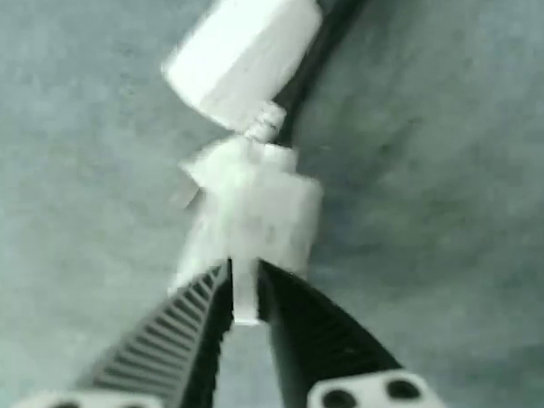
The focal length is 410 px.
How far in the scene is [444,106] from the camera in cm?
13.2

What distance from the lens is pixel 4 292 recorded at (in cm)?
18.4

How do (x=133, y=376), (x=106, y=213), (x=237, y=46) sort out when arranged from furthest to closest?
1. (x=106, y=213)
2. (x=237, y=46)
3. (x=133, y=376)

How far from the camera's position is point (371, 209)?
5.60 inches

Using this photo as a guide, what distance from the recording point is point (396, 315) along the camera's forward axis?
143mm

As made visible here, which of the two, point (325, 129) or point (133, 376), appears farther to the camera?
point (325, 129)

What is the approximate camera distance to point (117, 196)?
6.53 inches

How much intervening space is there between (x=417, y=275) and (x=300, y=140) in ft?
0.201

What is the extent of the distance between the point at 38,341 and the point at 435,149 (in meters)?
0.183

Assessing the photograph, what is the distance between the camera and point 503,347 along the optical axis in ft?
0.449

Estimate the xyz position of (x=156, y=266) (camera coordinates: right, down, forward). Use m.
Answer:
(-0.047, 0.025, 0.167)

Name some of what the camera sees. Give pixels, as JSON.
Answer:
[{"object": "white two-prong plug", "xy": [255, 215]}, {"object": "white outlet socket", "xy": [246, 53]}]

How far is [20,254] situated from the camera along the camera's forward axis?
18.0 cm

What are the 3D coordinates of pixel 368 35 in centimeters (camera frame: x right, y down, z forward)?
(3.1, -5.5, 13.4)

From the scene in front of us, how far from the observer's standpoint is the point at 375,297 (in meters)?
0.144

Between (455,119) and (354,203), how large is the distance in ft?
0.138

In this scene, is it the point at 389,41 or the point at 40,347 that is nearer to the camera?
the point at 389,41
